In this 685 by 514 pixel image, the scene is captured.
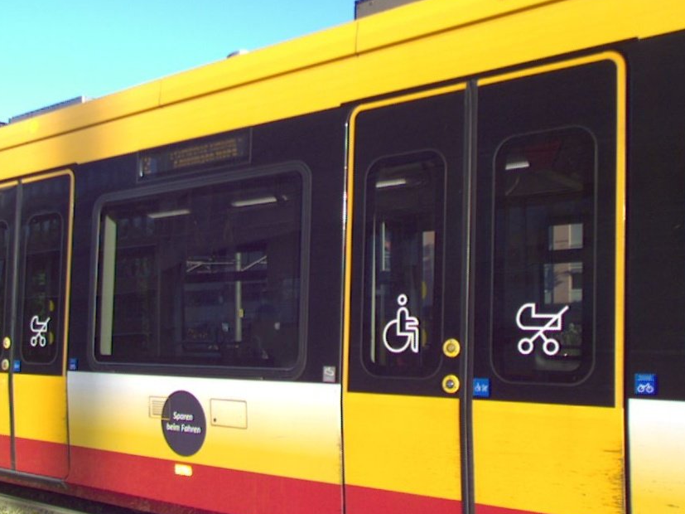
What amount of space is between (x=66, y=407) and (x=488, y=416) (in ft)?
11.2

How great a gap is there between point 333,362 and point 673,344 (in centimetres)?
175

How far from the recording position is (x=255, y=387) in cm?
492

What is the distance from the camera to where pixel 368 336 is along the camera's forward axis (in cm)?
479

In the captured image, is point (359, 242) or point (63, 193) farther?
point (63, 193)

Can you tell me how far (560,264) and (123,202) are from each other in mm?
3198

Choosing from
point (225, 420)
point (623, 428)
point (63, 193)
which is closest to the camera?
point (623, 428)

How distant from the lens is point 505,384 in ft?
13.4

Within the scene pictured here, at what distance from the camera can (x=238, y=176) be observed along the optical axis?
510cm

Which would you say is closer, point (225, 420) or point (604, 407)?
point (604, 407)

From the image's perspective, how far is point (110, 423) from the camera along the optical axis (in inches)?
225

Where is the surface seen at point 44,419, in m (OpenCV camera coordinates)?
(-2.32, 1.22, 6.18)

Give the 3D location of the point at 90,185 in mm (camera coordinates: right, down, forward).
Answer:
(-1914, -530, 6165)

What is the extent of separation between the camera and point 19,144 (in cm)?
674

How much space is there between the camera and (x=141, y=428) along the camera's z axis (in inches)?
217

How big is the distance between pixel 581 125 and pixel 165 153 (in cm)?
291

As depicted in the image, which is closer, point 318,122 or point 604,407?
point 604,407

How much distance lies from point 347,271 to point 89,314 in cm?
233

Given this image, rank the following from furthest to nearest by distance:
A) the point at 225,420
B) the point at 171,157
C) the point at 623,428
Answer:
the point at 171,157 → the point at 225,420 → the point at 623,428

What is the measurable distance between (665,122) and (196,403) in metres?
3.12

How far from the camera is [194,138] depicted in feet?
18.2

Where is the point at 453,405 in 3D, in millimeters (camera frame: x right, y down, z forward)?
(549, 725, 4171)

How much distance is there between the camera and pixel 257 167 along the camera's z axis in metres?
5.12
